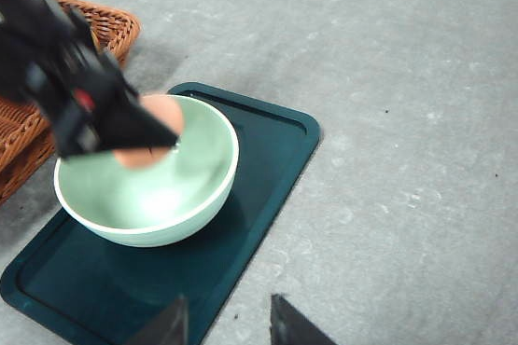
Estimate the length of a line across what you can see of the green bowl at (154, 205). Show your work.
Real size ~ 12.4 cm
Edges: (79, 222), (235, 136)
Size in the image = sqrt((235 - 79)**2 + (222 - 136)**2) = 178 px
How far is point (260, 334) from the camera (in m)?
0.286
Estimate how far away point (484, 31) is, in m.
0.448
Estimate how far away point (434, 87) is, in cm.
40.7
